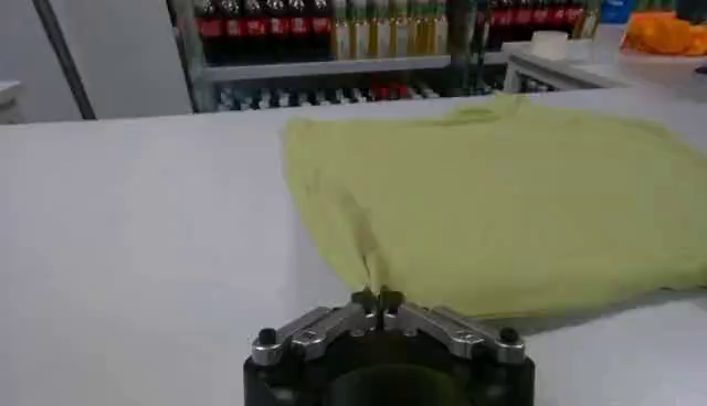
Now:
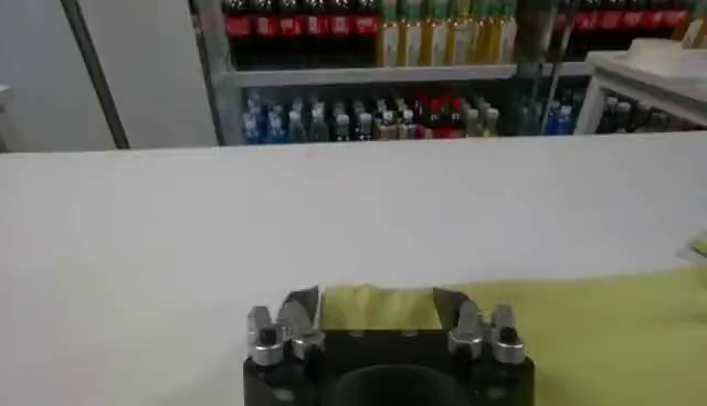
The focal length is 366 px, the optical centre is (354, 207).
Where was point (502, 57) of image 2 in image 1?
[437, 50]
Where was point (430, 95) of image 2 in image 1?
[380, 84]
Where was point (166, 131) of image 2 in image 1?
hidden
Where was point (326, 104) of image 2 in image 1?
[291, 94]
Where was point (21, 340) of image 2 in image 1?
[119, 202]
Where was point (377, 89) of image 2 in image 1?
[334, 80]
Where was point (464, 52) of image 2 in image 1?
[405, 45]
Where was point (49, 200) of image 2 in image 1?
[99, 146]
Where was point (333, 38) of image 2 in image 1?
[293, 36]
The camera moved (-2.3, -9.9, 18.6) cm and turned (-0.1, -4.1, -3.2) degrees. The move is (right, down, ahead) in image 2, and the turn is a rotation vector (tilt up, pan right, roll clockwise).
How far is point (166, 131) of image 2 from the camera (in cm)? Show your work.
In image 1: hidden, so can't triangulate
Estimated depth ~ 170.4 cm
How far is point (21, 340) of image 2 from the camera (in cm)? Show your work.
In image 1: (119, 202)
Lens distortion: small
With the camera's turn undone = (119, 202) rotated by (0.1, 4.1, 3.2) degrees = (155, 190)
Disparity in y = 190 - 340 = -150 px
Pixels from centre = 190 - 207 = -17 px
Depth = (focal length * move down - pixels from centre * move ahead) / disparity = (366 * (-9.9) - (-17) * 18.6) / (-150) = (-3623.4 - (-316.2)) / (-150) = -3307.2 / (-150) = 22.0 cm
